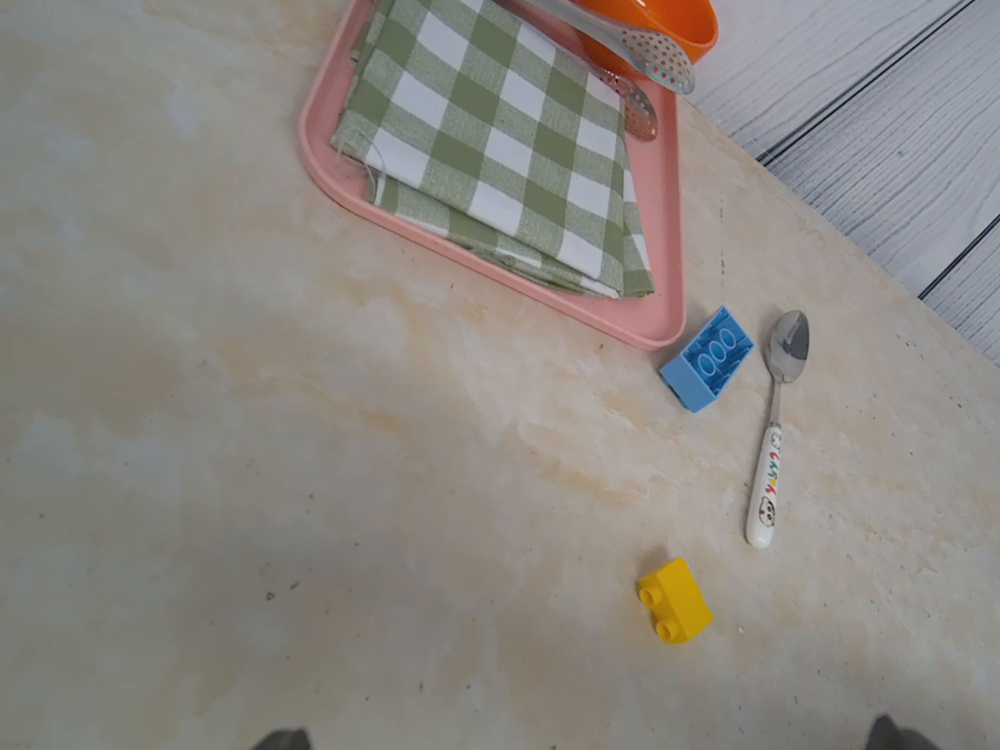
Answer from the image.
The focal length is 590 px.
Which way along the left-right axis of the frame is the spoon at pixel [791, 335] from the hand? Answer: right
Is the gripper to the right of the pink tray at pixel [646, 321]? Reply YES or NO. Answer: NO
